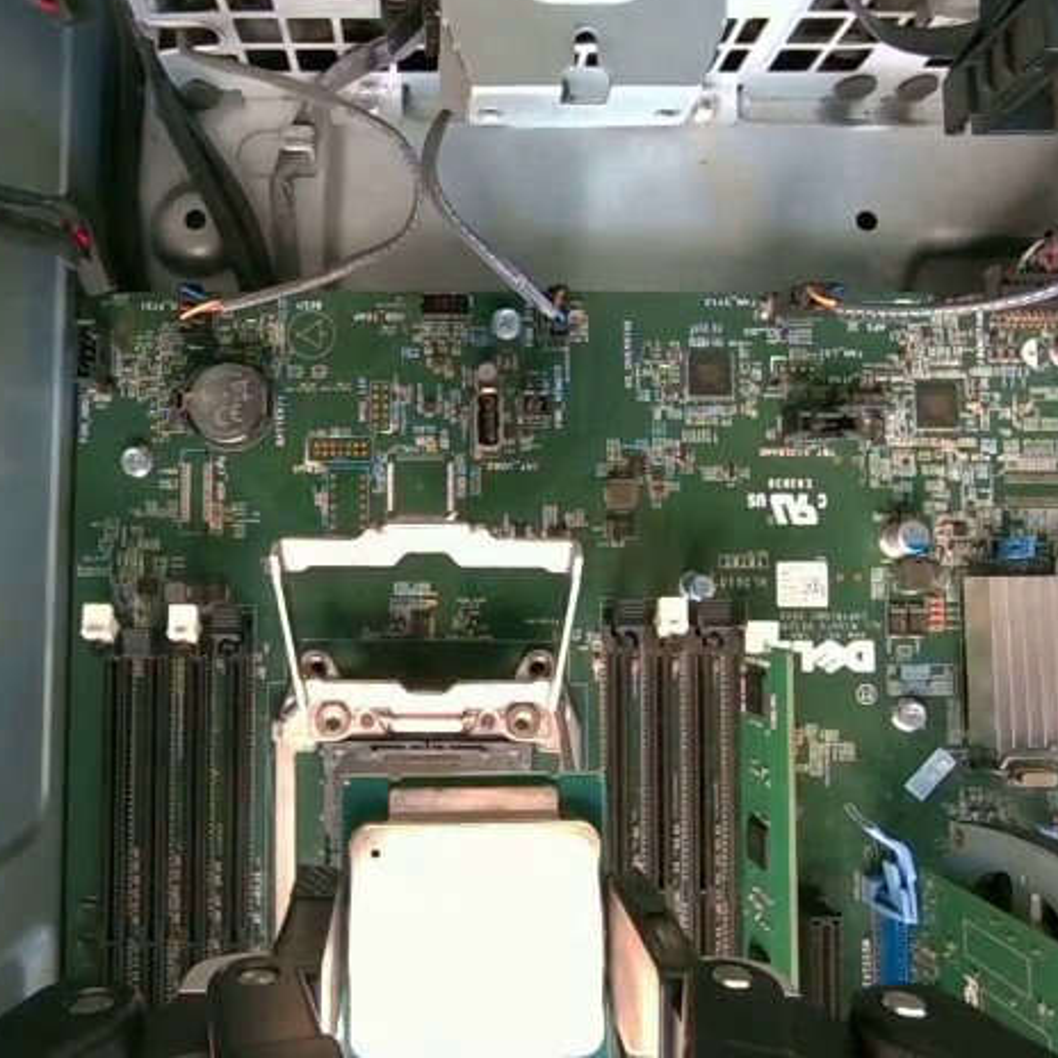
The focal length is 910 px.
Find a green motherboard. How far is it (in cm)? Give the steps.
Pixel: (806, 482)
Edge pixels: (71, 663), (1004, 677)
Span in pixels = √((1004 - 71)² + (677 - 663)²) = 933 px
Actual span ≈ 22.8 cm
Distance from the camera = focal length · actual span / span in pixels = 910 · 22.8 / 933 = 22.2 cm
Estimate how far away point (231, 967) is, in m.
0.11
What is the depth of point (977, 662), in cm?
22.0
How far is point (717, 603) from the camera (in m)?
0.21
